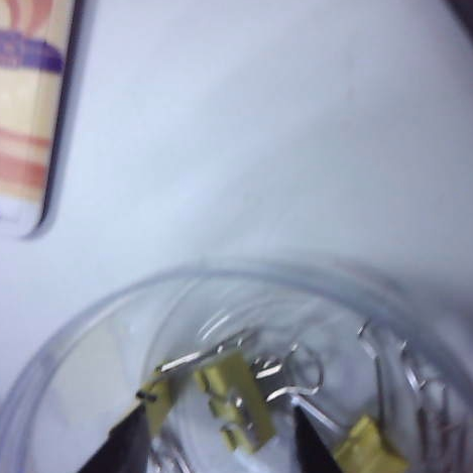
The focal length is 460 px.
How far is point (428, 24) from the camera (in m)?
0.13
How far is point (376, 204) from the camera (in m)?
0.13
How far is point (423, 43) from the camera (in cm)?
13.1
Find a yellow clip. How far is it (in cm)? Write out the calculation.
Pixel: (226, 380)
Opposite edges: (216, 361), (258, 449)
Apparent size = sqrt((258 - 216)^2 + (449 - 361)^2) = 98 px
Actual size: about 2.8 cm
Distance = focal length * actual size / apparent size = 460 * 2.8 / 98 = 13.1 cm
